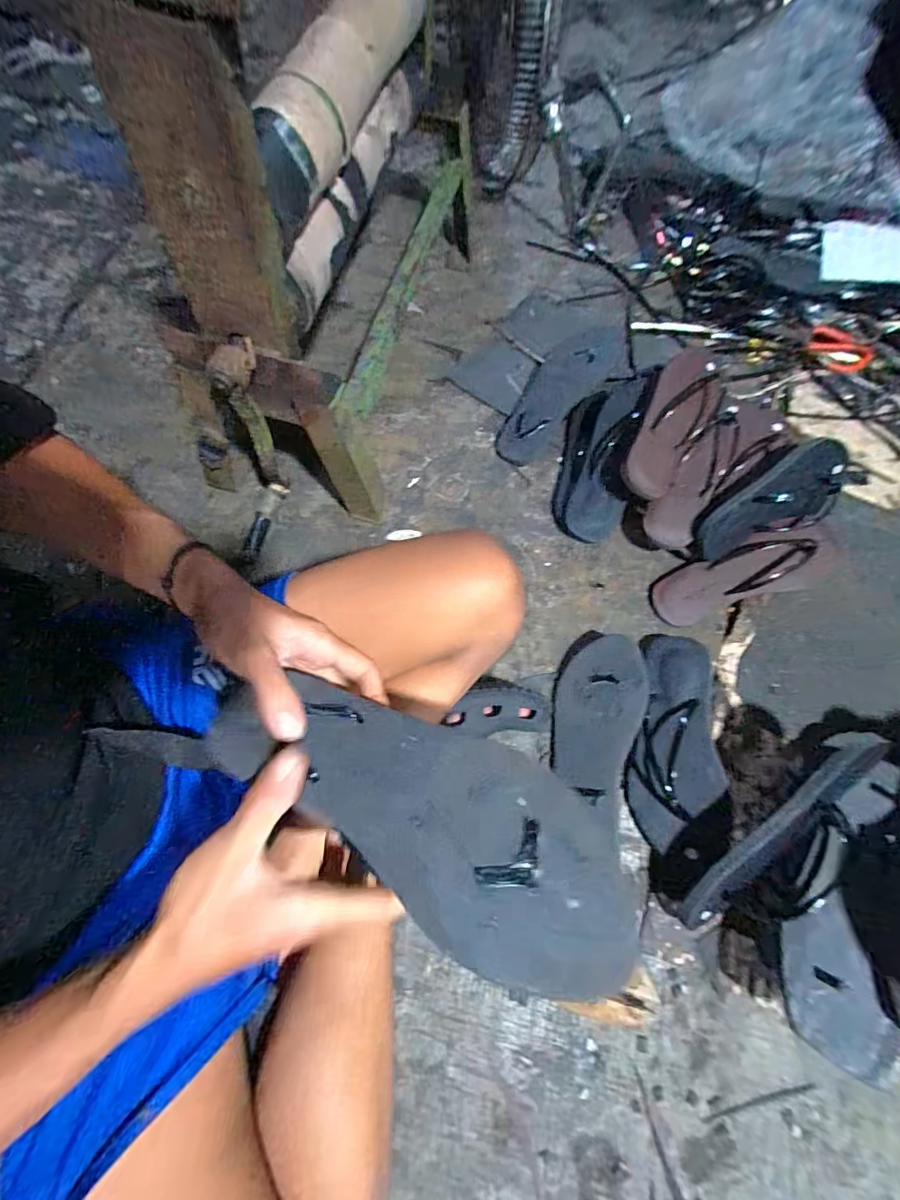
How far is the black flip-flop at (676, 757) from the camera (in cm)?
54.5
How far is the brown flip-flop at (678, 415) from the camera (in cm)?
62.2
